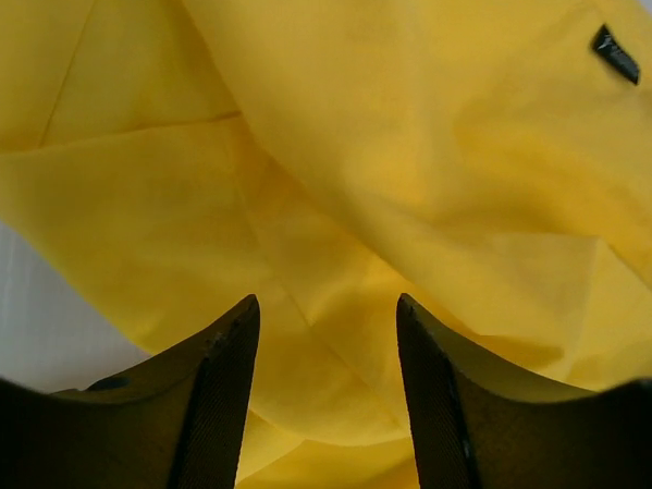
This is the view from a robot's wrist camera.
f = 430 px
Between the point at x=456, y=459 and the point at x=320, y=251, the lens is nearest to the point at x=456, y=459.
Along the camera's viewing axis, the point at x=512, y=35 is 8.2 inches out.
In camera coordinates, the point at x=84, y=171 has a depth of 6.1 inches.
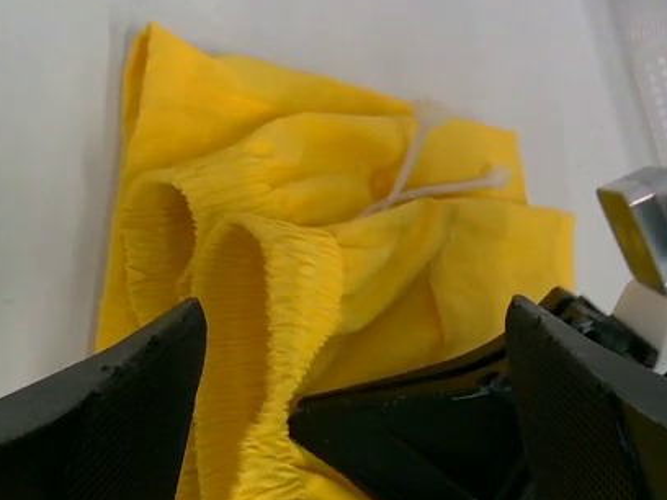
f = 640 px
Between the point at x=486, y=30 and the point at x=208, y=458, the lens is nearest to the point at x=208, y=458.
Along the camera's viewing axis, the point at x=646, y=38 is 22.8 inches out.
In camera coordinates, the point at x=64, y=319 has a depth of 10.6 inches.
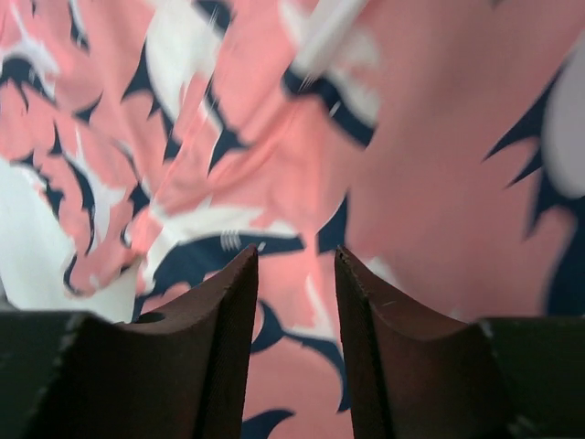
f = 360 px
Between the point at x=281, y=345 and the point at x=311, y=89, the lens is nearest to the point at x=311, y=89.
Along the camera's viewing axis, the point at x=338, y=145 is 7.9 inches out.
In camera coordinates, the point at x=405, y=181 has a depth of 7.3 inches.
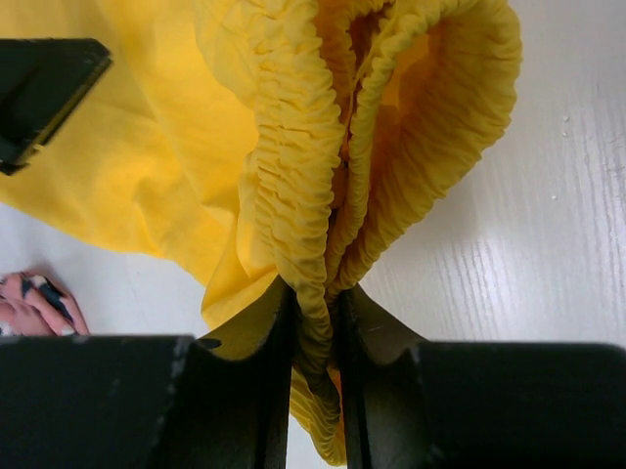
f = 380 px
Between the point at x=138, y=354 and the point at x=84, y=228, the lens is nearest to the point at x=138, y=354.
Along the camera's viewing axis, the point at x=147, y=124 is 11.6 inches out.
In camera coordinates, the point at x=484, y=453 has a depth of 1.3 inches.
